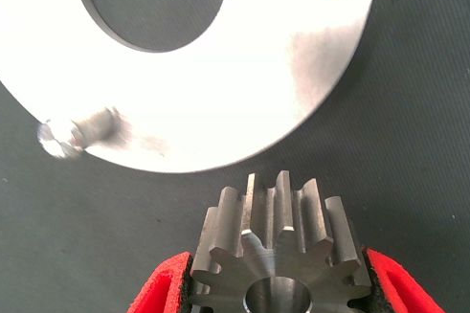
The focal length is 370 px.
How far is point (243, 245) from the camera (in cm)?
7.8
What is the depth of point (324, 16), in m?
0.111
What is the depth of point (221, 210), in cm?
8.8
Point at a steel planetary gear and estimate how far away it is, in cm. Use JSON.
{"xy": [279, 270], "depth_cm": 8.0}
